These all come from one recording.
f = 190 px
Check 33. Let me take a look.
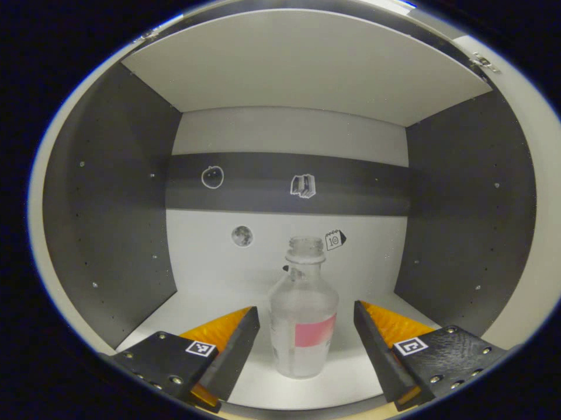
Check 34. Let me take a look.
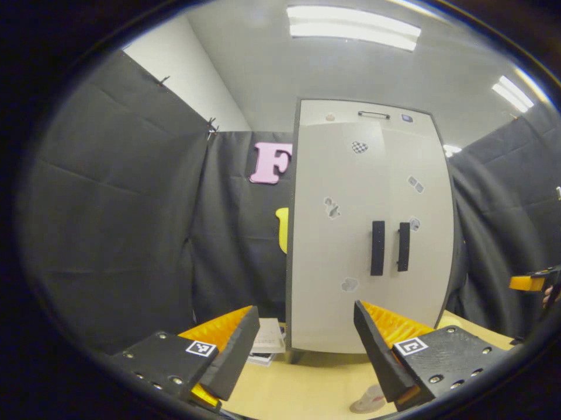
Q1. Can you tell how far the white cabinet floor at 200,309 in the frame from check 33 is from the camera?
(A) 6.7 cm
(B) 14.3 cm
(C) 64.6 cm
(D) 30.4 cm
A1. (D)

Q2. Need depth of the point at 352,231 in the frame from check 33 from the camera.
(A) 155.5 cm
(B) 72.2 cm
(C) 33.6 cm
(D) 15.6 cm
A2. (C)

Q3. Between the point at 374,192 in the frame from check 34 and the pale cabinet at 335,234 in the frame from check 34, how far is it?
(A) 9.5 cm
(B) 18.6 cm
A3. (B)

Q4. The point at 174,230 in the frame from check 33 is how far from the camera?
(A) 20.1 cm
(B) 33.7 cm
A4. (B)

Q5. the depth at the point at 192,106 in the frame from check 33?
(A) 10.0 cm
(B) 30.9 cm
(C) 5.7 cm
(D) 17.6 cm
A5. (B)

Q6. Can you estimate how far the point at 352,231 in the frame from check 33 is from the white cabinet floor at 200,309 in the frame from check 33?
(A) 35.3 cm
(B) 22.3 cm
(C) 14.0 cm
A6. (A)

